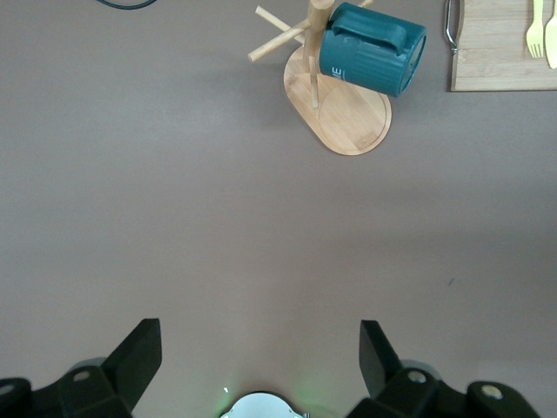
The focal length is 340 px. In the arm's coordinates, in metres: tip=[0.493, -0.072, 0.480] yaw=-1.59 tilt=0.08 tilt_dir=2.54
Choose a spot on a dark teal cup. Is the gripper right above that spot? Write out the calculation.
Dark teal cup: pixel (372, 50)
Where the gripper would land: (286, 206)
Gap right in the picture ~ 0.099 m
Gap up in the picture ~ 0.198 m
Picture right, in the arm's axes = (cos(yaw), sin(yaw)) = (cos(-1.59), sin(-1.59)) = (-0.019, -1.000)
Picture up, in the arm's axes = (-sin(yaw), cos(yaw)) = (1.000, -0.019)
Move = gap right * picture right + gap up * picture up = 0.099 * (-0.019, -1.000) + 0.198 * (1.000, -0.019) = (0.196, -0.103) m
Target = tip + move = (0.493, -0.072) + (0.196, -0.103) = (0.689, -0.175) m
Length of the move = sqrt(0.196**2 + (-0.103)**2) = 0.221 m
Lined up (within 0.02 m)? 0.221 >= 0.02, so no
